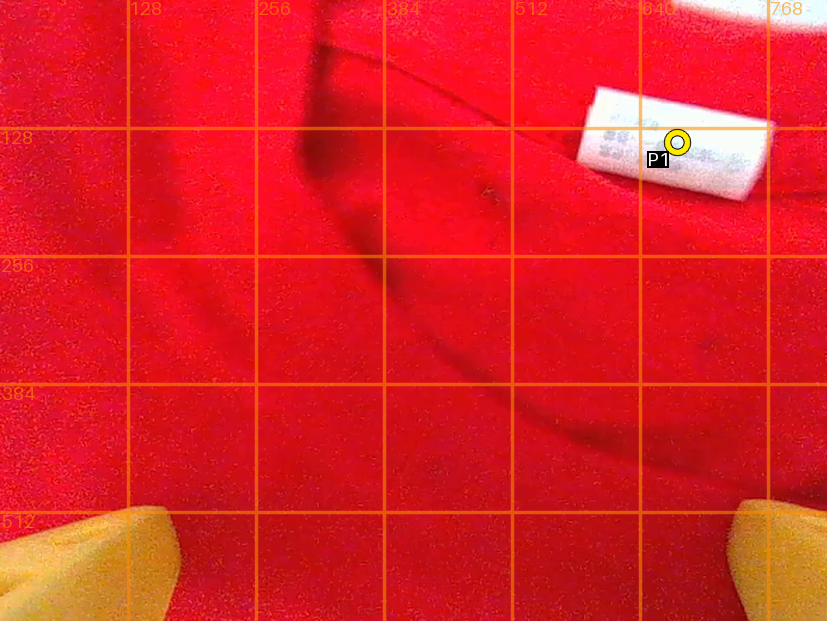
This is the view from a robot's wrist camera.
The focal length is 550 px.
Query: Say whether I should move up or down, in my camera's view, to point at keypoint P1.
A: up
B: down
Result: A
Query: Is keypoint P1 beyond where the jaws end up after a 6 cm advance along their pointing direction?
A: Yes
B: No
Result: B
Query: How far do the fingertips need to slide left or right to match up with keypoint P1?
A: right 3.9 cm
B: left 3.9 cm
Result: A
